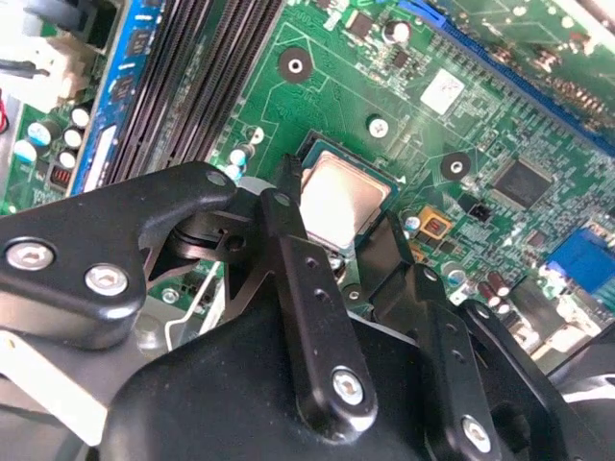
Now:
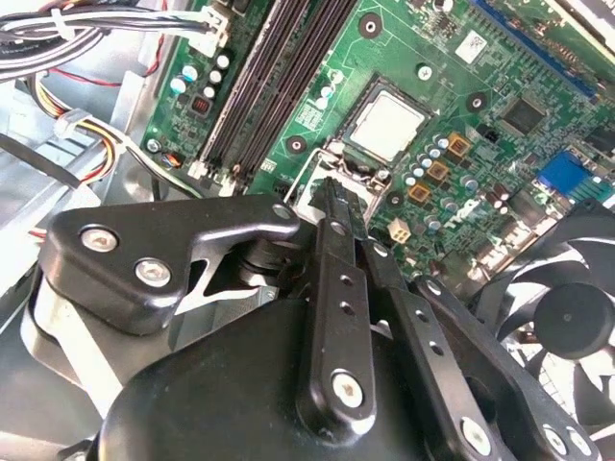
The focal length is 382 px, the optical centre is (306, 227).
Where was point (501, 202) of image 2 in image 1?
[498, 298]
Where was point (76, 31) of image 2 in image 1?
out of view
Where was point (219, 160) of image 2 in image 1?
hidden
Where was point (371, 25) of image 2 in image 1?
[296, 63]
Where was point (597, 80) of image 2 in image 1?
out of view
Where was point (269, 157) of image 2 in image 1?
hidden
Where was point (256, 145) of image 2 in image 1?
hidden
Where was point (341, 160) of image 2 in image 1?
hidden
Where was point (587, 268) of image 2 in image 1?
out of view
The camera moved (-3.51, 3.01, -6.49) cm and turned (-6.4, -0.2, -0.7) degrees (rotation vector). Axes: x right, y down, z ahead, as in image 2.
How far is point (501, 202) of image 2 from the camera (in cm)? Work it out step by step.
In image 1: (498, 298)
Lens distortion: small
With the camera's turn undone = (498, 298) rotated by (6.4, 0.2, 0.7) degrees = (496, 257)
Disparity in y = 257 - 202 = 55 px
Pixels from centre = 257 - 227 = 30 px
Depth = (focal length × move down - pixels from centre × move ahead) / disparity = (382 × 3.01 - 30 × (-6.49)) / 55 = (1149.82 - (-194.7)) / 55 = 1344.52 / 55 = 24.4 cm
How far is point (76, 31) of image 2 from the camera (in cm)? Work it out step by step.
In image 1: out of view, so can't triangulate
Depth ≈ 14.9 cm
